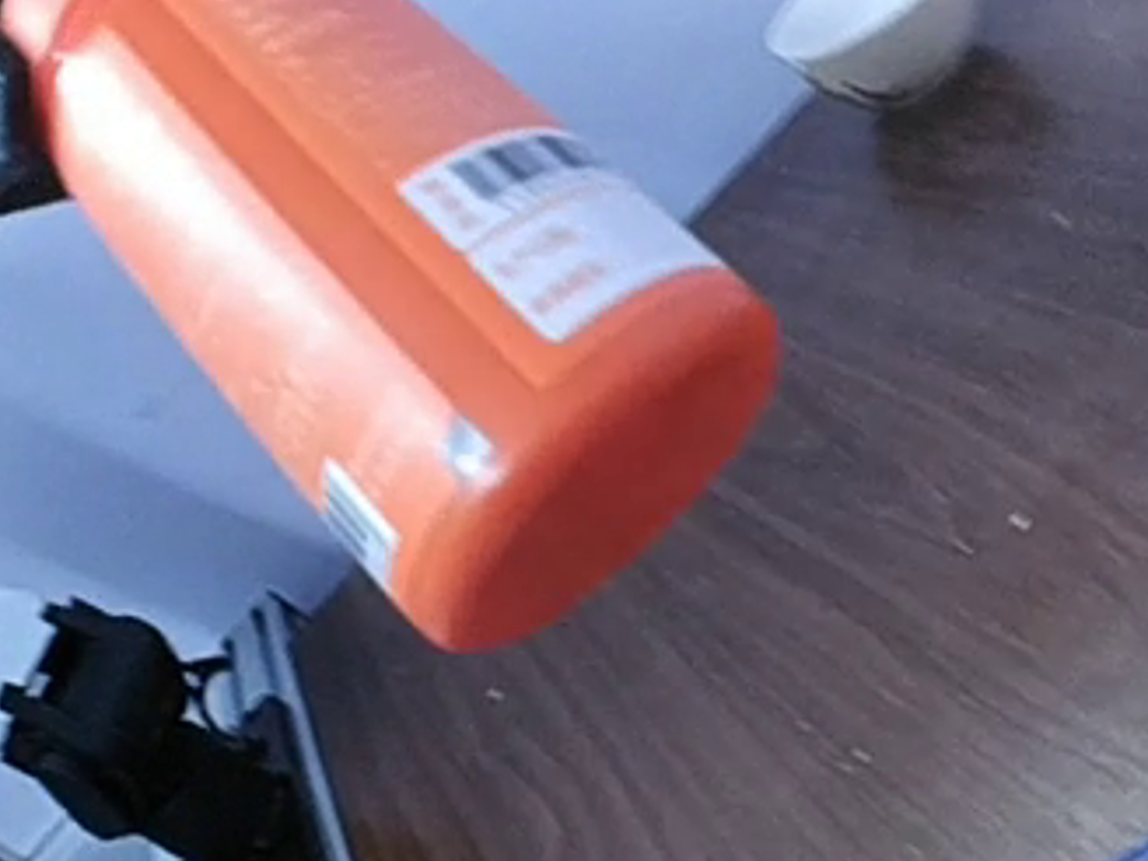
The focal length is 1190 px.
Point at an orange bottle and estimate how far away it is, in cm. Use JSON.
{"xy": [502, 369], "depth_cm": 11.4}
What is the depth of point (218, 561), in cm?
73.9
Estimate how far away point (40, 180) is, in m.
0.160
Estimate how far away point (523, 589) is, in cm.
12.7
